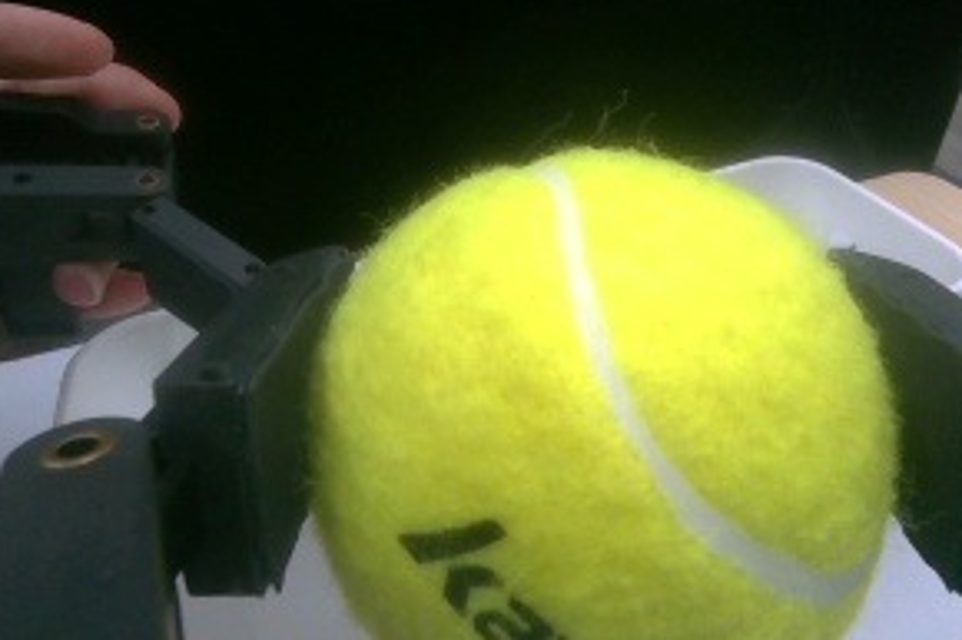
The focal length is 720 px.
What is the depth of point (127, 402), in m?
0.22
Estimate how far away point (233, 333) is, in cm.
7.4
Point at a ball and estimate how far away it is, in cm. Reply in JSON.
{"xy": [605, 419], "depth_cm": 6.2}
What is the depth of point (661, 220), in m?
0.07
